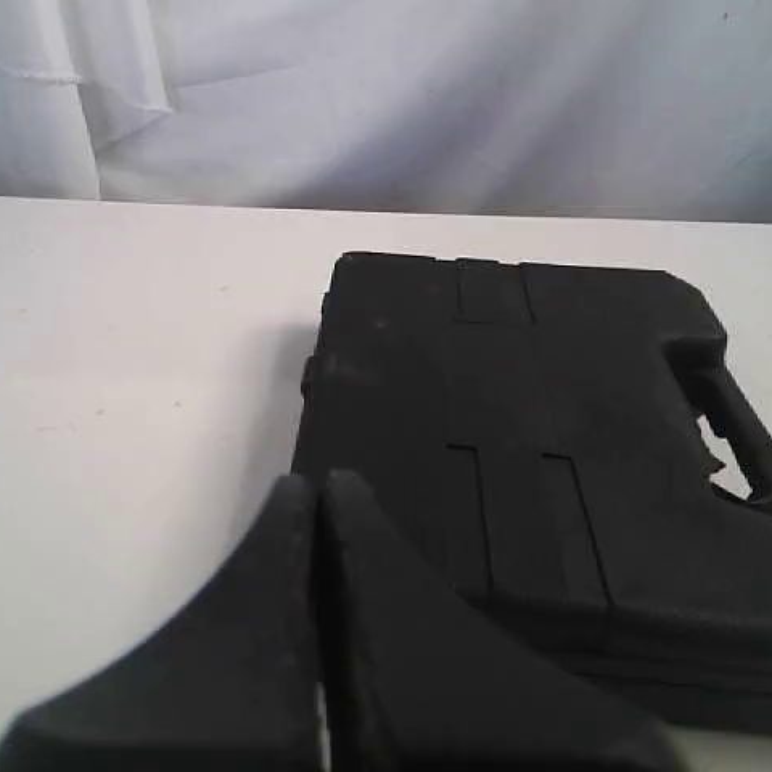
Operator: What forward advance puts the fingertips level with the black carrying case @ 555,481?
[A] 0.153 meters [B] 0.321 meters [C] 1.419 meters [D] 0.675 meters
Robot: [A] 0.153 meters
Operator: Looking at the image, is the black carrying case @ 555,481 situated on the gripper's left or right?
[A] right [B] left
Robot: [A] right
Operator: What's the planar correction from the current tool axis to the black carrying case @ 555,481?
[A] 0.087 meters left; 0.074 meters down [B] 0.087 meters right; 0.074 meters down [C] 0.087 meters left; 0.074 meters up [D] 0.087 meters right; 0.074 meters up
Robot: [B] 0.087 meters right; 0.074 meters down
